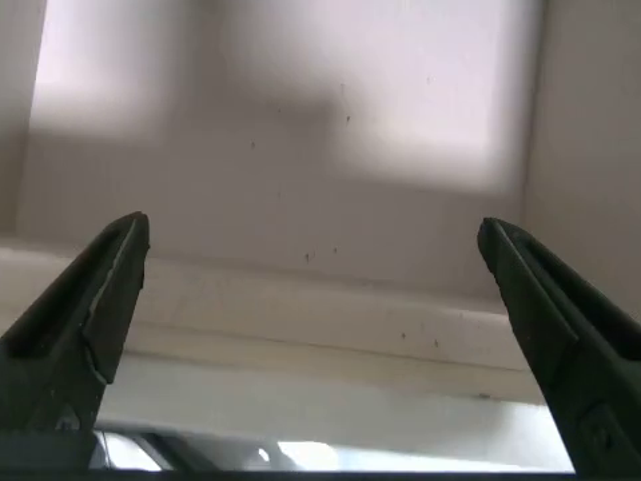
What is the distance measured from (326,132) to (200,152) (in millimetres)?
84

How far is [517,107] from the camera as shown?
30.6 centimetres

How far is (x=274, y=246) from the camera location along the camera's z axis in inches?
11.27

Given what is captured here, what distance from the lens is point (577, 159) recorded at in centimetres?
25.9

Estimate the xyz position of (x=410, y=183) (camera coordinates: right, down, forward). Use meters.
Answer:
(0.060, -0.038, 0.299)

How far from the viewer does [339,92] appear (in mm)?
293

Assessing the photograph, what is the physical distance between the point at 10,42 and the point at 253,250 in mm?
186

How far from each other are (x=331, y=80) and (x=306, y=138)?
42mm

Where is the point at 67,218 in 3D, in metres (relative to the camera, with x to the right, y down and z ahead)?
(-0.158, -0.014, 0.259)

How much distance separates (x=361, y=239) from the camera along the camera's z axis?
0.294m

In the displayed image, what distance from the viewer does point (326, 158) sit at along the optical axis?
29.2cm

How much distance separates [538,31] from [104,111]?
0.971ft

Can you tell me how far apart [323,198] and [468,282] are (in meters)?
0.112

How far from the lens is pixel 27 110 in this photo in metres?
0.259

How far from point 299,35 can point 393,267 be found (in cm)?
16.7

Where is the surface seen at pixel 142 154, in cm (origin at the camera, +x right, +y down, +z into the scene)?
(-11.7, -5.6, 27.7)

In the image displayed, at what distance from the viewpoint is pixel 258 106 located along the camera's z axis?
0.941 feet

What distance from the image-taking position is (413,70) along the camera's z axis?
29.9 centimetres
